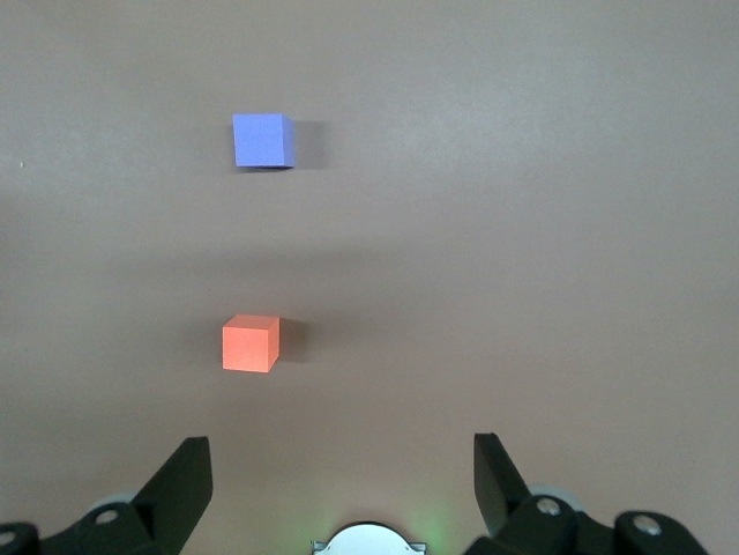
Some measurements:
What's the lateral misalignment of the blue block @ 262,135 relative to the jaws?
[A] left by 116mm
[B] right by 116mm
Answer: [A] left by 116mm
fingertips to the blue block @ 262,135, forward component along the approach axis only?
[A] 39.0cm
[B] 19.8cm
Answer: [A] 39.0cm
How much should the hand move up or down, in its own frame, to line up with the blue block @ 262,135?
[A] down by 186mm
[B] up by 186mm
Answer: [B] up by 186mm
